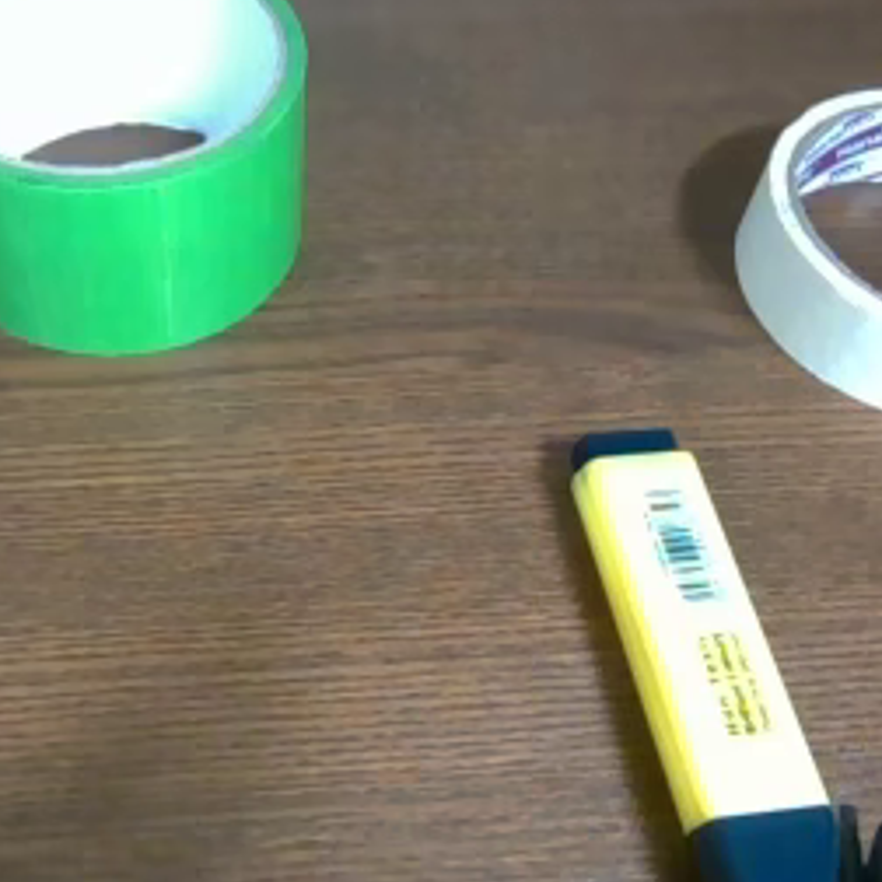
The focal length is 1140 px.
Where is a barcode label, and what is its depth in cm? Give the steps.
Position in the image: (684, 561)
Edges: (652, 491), (707, 601)
Apparent size = √((707 - 652)² + (601 - 491)²) = 123 px
Actual size ≈ 2.4 cm
Depth = focal length × actual size / apparent size = 1140 × 2.4 / 123 = 22.2 cm
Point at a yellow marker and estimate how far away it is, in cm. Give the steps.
Position in the image: (708, 684)
Edges: (661, 756), (791, 715)
Apparent size = √((791 - 661)² + (756 - 715)²) = 136 px
Actual size ≈ 2.4 cm
Depth = focal length × actual size / apparent size = 1140 × 2.4 / 136 = 20.1 cm
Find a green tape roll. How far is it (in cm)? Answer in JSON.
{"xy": [92, 36], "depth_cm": 28.1}
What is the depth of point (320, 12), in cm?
34.2
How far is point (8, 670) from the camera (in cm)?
21.6
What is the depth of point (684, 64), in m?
0.33
